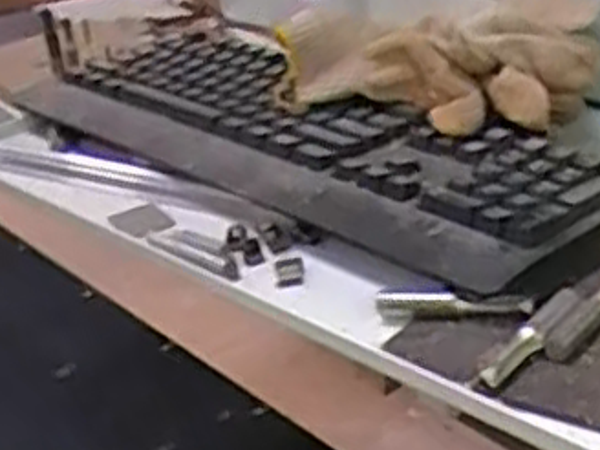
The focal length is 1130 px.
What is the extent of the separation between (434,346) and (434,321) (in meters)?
0.017

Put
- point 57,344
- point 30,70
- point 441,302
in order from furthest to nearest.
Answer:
point 30,70, point 57,344, point 441,302

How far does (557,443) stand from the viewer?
1.456ft

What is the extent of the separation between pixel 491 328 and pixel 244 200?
0.612ft

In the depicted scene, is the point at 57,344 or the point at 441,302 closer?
the point at 441,302

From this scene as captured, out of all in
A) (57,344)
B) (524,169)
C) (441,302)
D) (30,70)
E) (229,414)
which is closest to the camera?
(441,302)

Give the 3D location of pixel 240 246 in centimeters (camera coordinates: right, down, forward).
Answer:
(-3.2, 1.1, 61.2)

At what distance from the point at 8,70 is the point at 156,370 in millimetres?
367

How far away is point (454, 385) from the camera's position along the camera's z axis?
0.471 meters

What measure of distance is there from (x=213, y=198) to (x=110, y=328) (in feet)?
1.116

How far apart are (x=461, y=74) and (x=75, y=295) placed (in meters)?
0.504

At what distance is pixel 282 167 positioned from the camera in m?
0.621

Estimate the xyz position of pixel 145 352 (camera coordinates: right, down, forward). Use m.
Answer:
(-0.123, 0.101, 0.918)

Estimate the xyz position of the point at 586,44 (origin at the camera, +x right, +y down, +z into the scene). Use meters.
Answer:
(0.157, -0.099, 0.615)

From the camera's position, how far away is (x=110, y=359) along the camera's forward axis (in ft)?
3.032

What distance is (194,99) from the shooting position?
0.744 m

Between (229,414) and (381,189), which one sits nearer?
(381,189)

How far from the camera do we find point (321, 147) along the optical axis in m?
0.630

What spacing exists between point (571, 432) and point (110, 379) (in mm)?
522

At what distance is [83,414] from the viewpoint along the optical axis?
33.71 inches

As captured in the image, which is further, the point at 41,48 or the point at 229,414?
the point at 41,48

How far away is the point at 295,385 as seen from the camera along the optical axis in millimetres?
2059

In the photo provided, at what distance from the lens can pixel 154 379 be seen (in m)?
0.879
